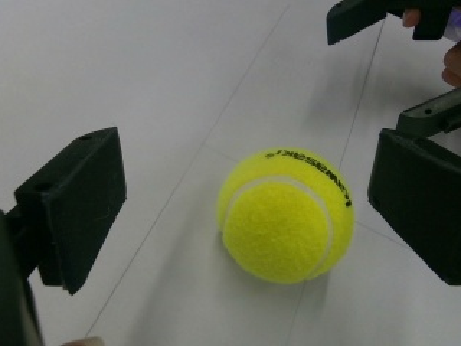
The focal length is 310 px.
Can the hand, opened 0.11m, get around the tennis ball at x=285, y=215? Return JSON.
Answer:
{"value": true}
